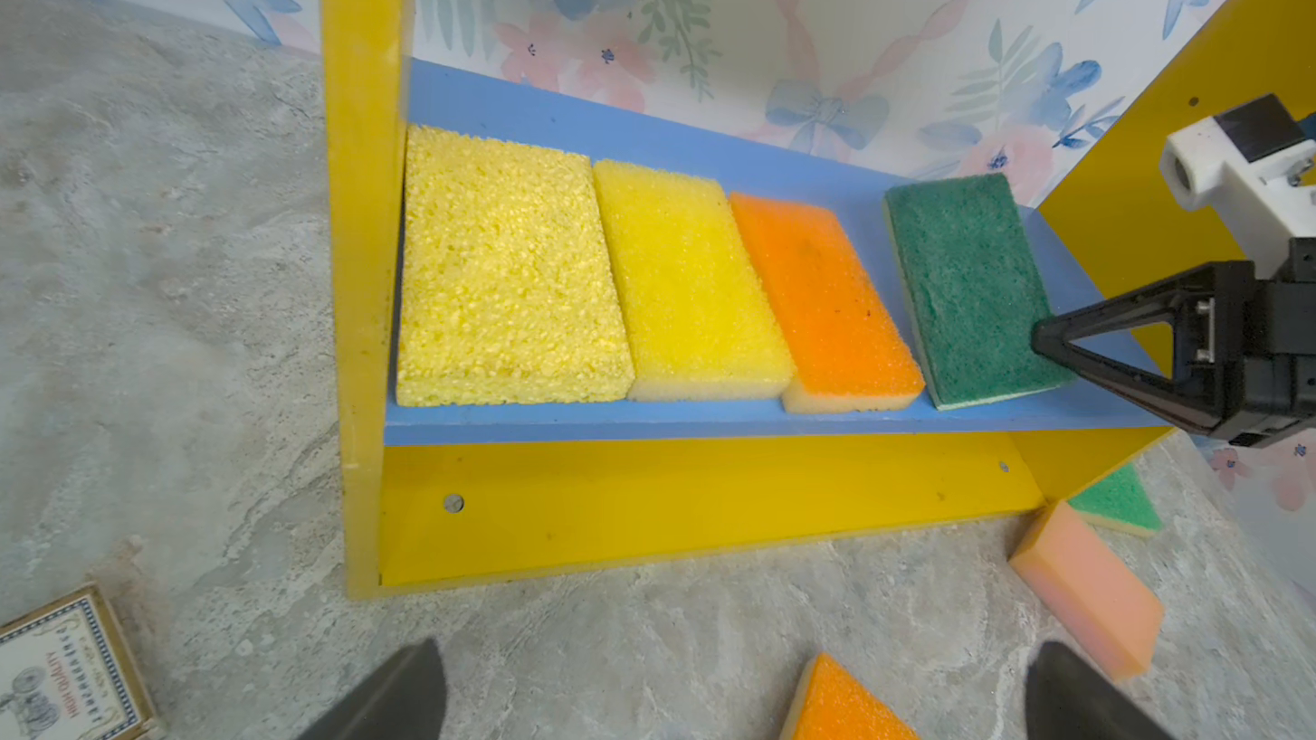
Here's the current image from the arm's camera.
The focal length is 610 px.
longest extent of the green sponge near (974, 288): 4.5 inches
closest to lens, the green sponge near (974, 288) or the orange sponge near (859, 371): The orange sponge
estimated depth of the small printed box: 8.2 inches
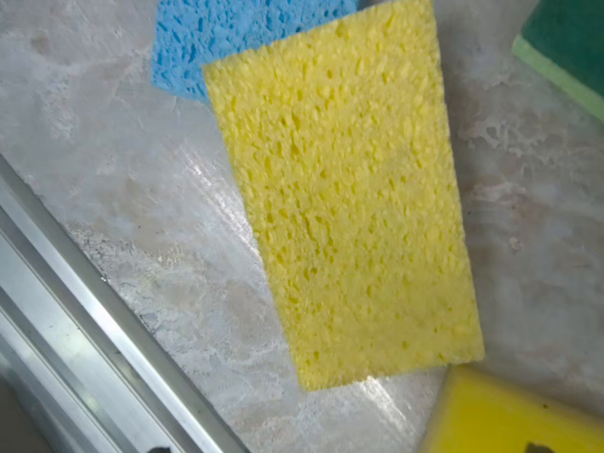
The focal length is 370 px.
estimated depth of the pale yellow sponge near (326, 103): 4.8 inches
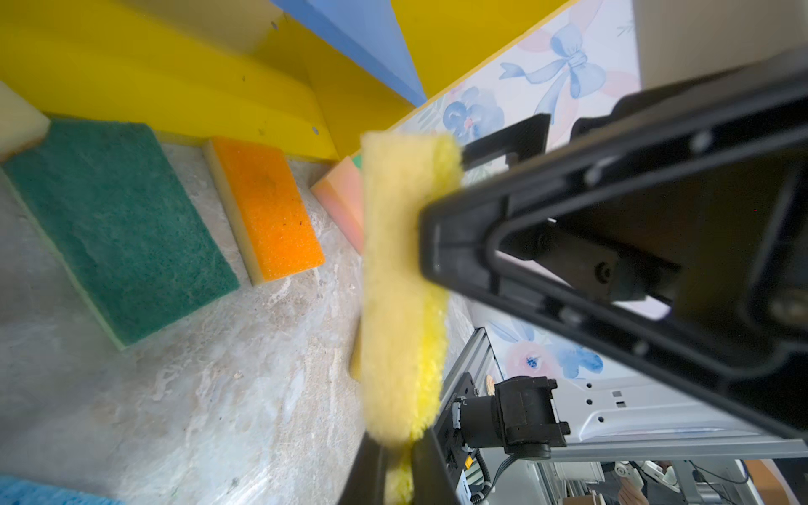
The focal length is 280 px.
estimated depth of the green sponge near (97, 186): 6.0 inches
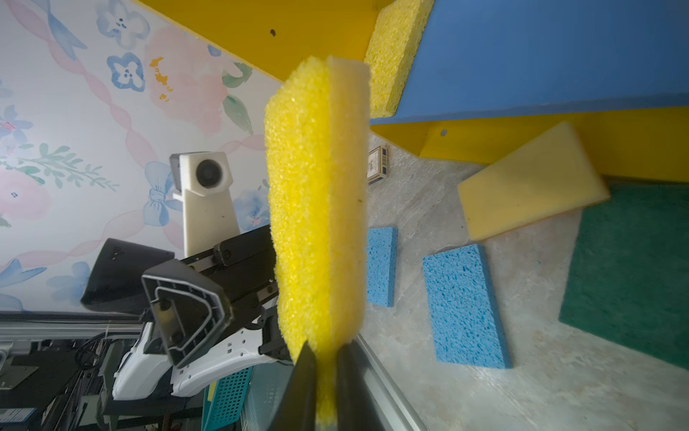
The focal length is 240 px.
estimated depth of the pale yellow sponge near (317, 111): 2.7 inches
